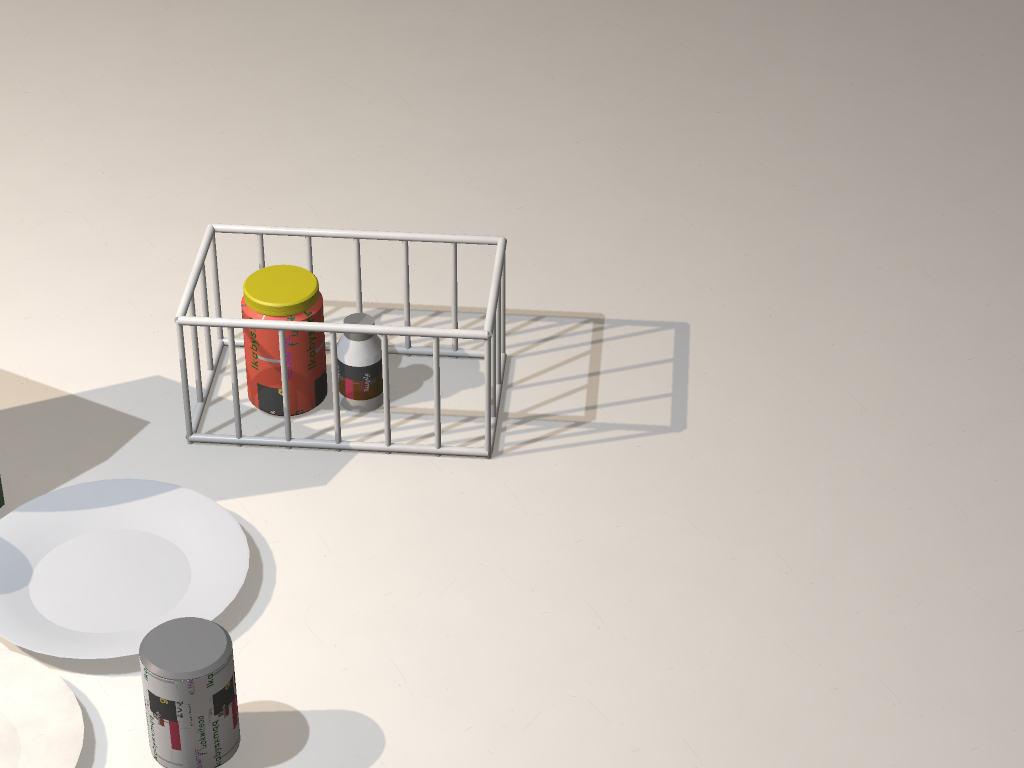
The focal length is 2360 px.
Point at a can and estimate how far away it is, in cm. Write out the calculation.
Pixel: (190, 693)
Opposite edges: (144, 697), (235, 689)
Size in the image = √((235 − 144)² + (697 − 689)²) = 91 px
Physical size ≈ 7.2 cm
Depth = focal length × physical size / size in the image = 2360 × 7.2 / 91 = 186.7 cm
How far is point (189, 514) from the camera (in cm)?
217.0
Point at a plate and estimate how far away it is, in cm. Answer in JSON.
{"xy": [114, 565], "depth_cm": 212.6}
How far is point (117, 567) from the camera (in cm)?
212.4
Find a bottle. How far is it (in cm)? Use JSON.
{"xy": [360, 368], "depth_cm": 229.3}
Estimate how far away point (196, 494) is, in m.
2.18
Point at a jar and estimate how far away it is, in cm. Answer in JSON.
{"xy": [302, 347], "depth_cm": 227.1}
